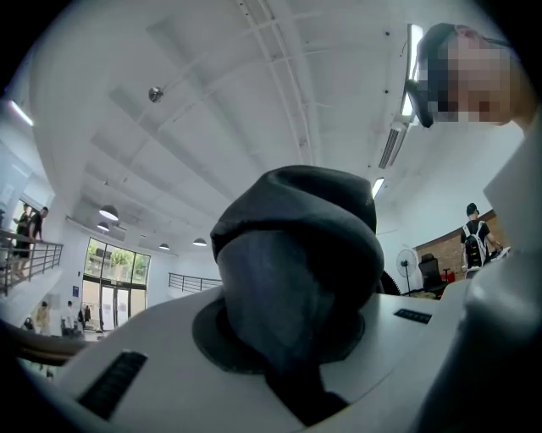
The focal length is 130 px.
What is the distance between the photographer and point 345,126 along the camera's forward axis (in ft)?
5.74

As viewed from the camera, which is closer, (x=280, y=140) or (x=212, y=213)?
(x=280, y=140)

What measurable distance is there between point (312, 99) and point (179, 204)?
15.308 feet

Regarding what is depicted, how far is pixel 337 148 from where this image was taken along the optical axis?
7.203 feet

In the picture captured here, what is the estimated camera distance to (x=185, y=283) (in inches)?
198.89

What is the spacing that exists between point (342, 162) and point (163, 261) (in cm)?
885.8

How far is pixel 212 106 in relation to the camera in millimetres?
1552

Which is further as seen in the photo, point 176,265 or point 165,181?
point 176,265

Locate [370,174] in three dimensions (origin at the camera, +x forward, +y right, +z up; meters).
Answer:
(2.706, 2.494, 1.042)

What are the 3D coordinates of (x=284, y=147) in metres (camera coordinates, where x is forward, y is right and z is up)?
(2.408, 0.238, 1.381)

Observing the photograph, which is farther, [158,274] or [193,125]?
[158,274]

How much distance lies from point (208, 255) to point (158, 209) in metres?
2.79

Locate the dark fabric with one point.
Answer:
(296,271)

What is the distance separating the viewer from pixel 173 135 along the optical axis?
1928 millimetres

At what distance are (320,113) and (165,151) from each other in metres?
3.15

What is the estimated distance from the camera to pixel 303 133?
194.1 centimetres

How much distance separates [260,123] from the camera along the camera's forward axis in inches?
76.11

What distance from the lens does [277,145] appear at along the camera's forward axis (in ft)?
7.72
